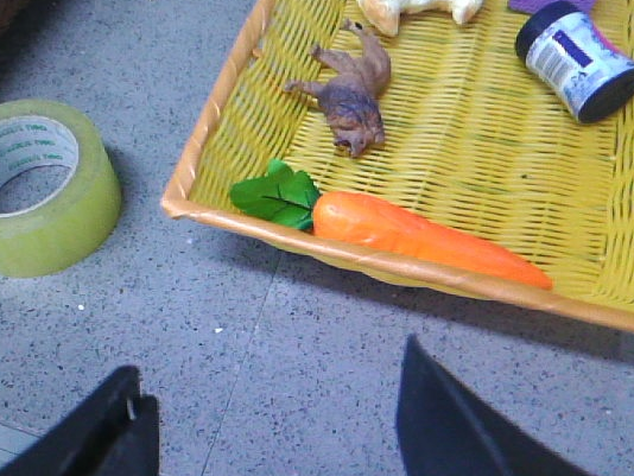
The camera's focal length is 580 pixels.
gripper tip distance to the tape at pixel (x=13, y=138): 13.6 inches
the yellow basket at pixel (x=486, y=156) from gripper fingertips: 13.2 inches
